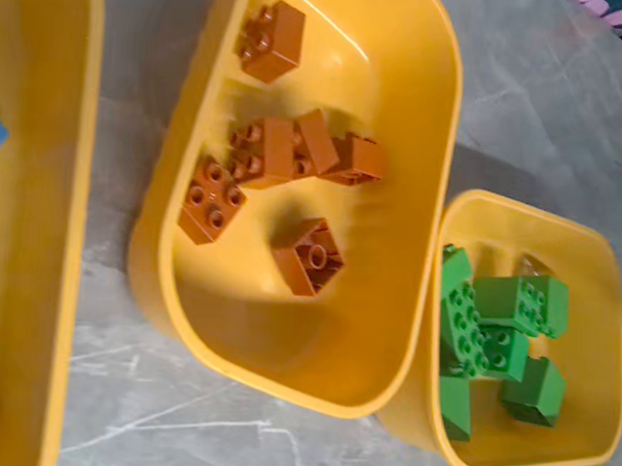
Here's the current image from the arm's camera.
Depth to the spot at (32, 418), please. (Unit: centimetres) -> 19.0 cm
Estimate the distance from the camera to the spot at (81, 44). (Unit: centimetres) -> 20.7 cm
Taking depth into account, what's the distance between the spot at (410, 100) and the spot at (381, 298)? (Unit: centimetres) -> 12.9 cm
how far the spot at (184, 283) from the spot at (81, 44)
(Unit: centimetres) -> 12.7 cm
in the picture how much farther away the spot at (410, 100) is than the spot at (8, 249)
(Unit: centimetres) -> 15.0 cm
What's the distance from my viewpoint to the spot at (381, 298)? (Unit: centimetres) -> 33.7 cm
